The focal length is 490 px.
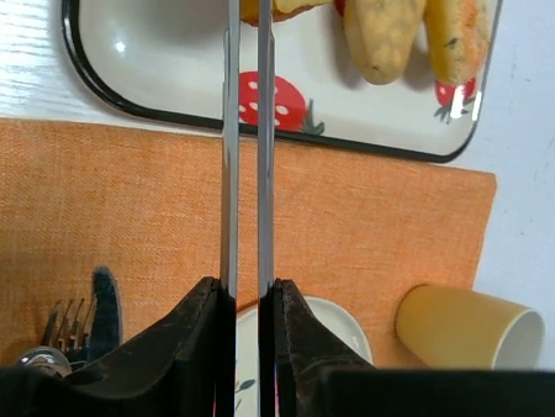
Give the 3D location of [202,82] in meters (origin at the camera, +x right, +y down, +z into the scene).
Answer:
(-0.044, -0.074, 0.288)

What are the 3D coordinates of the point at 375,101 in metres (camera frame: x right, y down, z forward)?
(0.075, -0.082, 0.380)

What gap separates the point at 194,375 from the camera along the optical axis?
81mm

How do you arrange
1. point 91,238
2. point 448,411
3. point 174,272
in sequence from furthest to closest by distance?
point 174,272 → point 91,238 → point 448,411

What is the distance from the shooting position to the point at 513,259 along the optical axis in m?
0.564

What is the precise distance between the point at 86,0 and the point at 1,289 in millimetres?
148

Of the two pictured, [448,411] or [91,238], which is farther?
[91,238]

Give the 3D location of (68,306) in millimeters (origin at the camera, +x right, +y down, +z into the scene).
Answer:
(-115, 54, 259)

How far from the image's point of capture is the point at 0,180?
0.217 metres

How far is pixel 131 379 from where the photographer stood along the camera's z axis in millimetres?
70

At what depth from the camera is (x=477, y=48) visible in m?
0.356

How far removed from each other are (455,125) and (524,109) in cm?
12.9

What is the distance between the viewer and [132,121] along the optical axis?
0.884 feet

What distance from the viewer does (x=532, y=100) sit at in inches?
20.57

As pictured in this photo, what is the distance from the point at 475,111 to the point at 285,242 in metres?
0.225

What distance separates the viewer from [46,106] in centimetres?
24.5

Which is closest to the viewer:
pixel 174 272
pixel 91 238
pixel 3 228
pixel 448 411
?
pixel 448 411

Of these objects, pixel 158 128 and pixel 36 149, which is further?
pixel 158 128

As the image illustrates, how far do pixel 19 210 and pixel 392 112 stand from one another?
0.927 ft

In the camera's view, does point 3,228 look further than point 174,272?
No

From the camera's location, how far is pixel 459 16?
33.5 centimetres

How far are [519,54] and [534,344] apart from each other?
283 millimetres

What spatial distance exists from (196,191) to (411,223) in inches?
8.29
